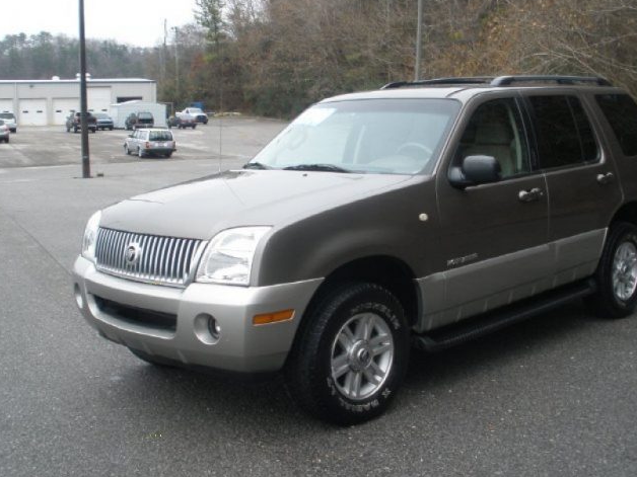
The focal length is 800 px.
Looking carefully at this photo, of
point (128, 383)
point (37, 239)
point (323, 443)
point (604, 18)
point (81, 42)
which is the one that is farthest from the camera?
point (81, 42)

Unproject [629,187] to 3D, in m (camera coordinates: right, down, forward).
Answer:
(2.56, -0.42, 6.48)

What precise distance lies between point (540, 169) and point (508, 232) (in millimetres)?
660

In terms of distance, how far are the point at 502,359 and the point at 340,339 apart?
1.68 meters

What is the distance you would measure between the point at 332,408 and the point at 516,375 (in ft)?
5.04

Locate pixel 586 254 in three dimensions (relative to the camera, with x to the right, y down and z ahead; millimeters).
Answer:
(2043, 124, 6016)

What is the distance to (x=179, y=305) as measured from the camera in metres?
4.10

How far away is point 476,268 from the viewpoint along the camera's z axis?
16.5 ft

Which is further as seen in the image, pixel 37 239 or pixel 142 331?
pixel 37 239

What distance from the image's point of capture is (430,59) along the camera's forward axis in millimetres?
39133

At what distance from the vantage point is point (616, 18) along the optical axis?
72.2ft

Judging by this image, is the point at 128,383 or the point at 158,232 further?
the point at 128,383

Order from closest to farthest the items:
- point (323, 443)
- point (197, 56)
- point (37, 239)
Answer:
point (323, 443) → point (37, 239) → point (197, 56)

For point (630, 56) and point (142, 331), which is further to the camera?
point (630, 56)

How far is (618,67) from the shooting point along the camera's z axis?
22.9 m

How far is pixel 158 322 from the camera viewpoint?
4326 mm

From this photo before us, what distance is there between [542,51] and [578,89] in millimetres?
18600

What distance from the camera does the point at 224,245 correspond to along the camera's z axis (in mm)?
4103

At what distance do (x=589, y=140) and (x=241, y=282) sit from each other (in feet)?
11.4

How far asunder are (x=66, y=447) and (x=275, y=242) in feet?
5.02

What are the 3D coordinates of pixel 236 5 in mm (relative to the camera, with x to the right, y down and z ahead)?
(-5937, -16994, 58454)

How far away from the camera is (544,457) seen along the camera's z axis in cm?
394

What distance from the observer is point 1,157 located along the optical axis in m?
42.7
